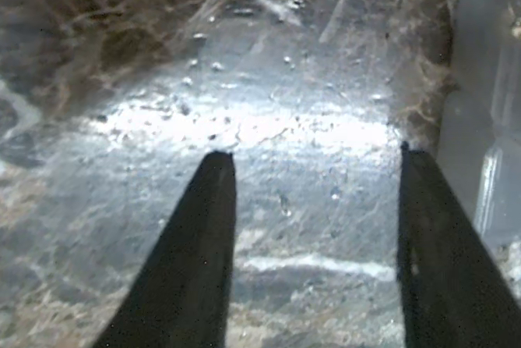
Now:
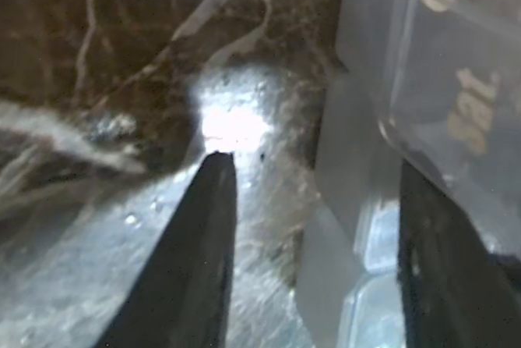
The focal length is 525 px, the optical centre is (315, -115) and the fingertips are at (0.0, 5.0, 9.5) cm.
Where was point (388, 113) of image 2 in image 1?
out of view
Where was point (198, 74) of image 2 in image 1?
out of view
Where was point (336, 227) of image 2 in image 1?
[471, 116]
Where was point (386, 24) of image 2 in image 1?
out of view
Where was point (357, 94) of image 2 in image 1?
out of view
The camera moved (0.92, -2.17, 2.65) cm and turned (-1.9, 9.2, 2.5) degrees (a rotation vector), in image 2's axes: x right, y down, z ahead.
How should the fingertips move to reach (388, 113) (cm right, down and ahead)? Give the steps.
Match in image 1: out of view, so can't triangulate
Depth ≈ 9.7 cm
Right of the camera ≈ 1.4 cm
Down from the camera ≈ 3.9 cm
From the fingertips = (right, down, depth) − fingertips = (1.4, 3.9, 9.7) − (0.0, 5.0, 9.5) = (1.4, -1.1, 0.2) cm
Is that point where the fingertips would close? maybe
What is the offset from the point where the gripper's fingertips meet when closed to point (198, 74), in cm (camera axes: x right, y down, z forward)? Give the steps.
Match in image 1: out of view, so can't triangulate
Depth ≈ 9.8 cm
Right of the camera ≈ -2.2 cm
Down from the camera ≈ 3.3 cm
From the fingertips = (right, down, depth) − fingertips = (-2.2, 3.3, 9.8) − (0.0, 5.0, 9.5) = (-2.2, -1.7, 0.3) cm
Is that point where the fingertips would close? maybe
